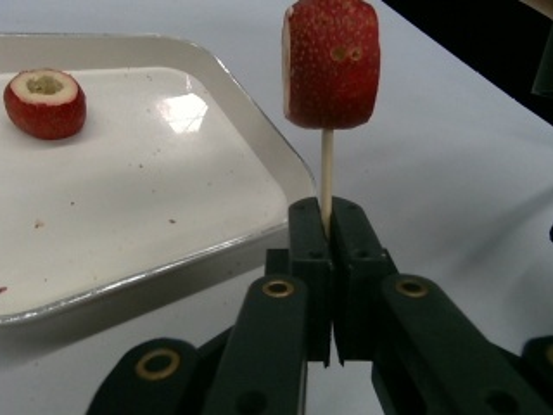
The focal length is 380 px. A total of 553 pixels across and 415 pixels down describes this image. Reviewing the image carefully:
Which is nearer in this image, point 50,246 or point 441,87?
point 50,246

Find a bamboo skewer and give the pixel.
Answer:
(327, 168)

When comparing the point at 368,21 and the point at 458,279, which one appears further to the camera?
the point at 458,279

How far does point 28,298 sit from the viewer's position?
0.125 metres

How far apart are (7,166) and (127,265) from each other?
2.65 inches

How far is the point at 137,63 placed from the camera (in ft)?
0.732

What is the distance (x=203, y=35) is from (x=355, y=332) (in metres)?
0.266

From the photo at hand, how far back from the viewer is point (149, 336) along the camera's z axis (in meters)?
0.130

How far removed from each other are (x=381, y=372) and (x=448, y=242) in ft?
0.517

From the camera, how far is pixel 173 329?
5.28 inches

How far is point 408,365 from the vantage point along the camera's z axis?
58 mm

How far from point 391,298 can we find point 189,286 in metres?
0.098

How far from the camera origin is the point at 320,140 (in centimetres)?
23.9

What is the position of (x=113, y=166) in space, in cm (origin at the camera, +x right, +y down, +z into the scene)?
(-7.4, -1.8, 17.0)

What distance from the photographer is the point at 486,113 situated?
0.345 m

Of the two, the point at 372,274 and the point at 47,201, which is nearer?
the point at 372,274

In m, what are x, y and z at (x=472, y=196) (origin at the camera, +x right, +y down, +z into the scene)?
(0.131, -0.007, 0.247)

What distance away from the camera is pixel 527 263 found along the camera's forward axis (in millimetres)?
217
